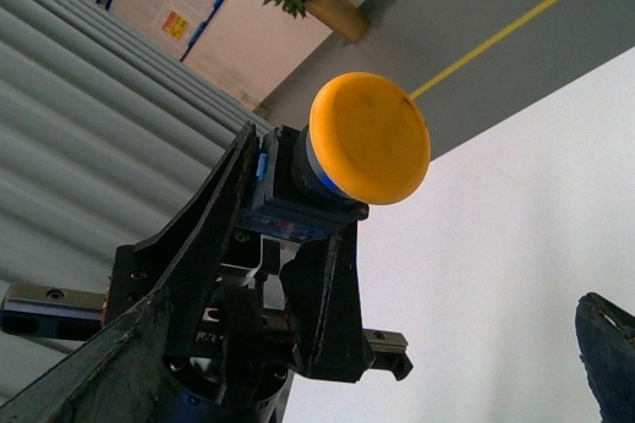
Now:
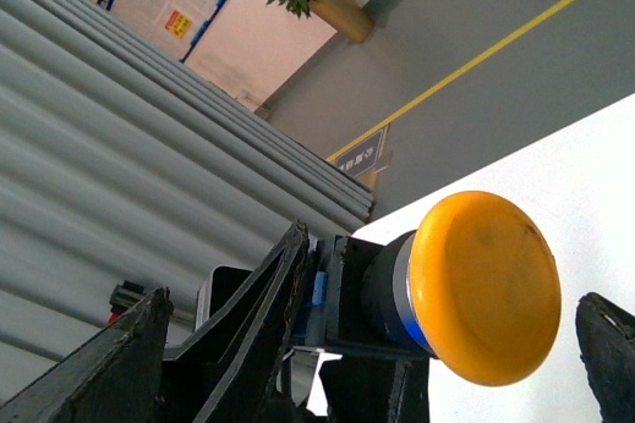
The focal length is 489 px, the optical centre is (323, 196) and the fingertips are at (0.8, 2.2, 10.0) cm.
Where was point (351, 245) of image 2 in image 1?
[285, 132]
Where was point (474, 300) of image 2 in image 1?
[356, 139]
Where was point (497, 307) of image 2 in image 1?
[375, 147]
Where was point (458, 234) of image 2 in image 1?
[344, 94]
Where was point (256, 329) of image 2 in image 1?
[213, 199]
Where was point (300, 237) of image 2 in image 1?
[248, 130]
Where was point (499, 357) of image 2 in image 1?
[376, 180]
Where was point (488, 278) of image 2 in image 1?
[369, 127]
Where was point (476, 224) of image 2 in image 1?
[360, 90]
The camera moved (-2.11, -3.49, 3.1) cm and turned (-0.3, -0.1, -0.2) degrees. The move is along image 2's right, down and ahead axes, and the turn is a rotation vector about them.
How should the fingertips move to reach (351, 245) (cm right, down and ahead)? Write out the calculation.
Same point in image 1: (285, 132)
Lens distortion: small
Corrected for the turn = (285, 132) rotated by (0.3, 0.1, 0.2) degrees = (286, 129)
Parallax in y = 129 − 245 = -116 px
Pixels from centre = 129 − 196 = -67 px
Depth = (focal length × move down − pixels from centre × move ahead) ÷ parallax = (489 × (-3.49) − (-67) × 3.1) ÷ (-116) = (-1706.61 − (-207.7)) ÷ (-116) = -1498.91 ÷ (-116) = 12.9 cm
Right of the camera = (x − centre x) × depth ÷ focal length = (351 − 323) × 12.9 ÷ 489 = 0.7 cm
Down from the camera = (y − centre y) × depth ÷ focal length = (245 − 196) × 12.9 ÷ 489 = 1.3 cm
Offset = (right, down, depth) − fingertips = (0.7, 1.3, 12.9) − (0.8, 2.2, 10.0) = (-0.1, -0.9, 2.9) cm
Between the fingers? no
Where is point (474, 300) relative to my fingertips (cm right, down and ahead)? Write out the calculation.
Same point in image 1: (356, 139)
Lens distortion: small
Corrected for the turn = (356, 139) rotated by (0.3, 0.1, 0.2) degrees = (357, 137)
Parallax in y = 137 − 300 = -163 px
Pixels from centre = 137 − 196 = -59 px
Depth = (focal length × move down − pixels from centre × move ahead) ÷ parallax = (489 × (-3.49) − (-59) × 3.1) ÷ (-163) = (-1706.61 − (-182.9)) ÷ (-163) = -1523.71 ÷ (-163) = 9.3 cm
Right of the camera = (x − centre x) × depth ÷ focal length = (474 − 323) × 9.3 ÷ 489 = 2.9 cm
Down from the camera = (y − centre y) × depth ÷ focal length = (300 − 196) × 9.3 ÷ 489 = 2.0 cm
Offset = (right, down, depth) − fingertips = (2.9, 2.0, 9.3) − (0.8, 2.2, 10.0) = (2.1, -0.2, -0.7) cm
Between the fingers? maybe
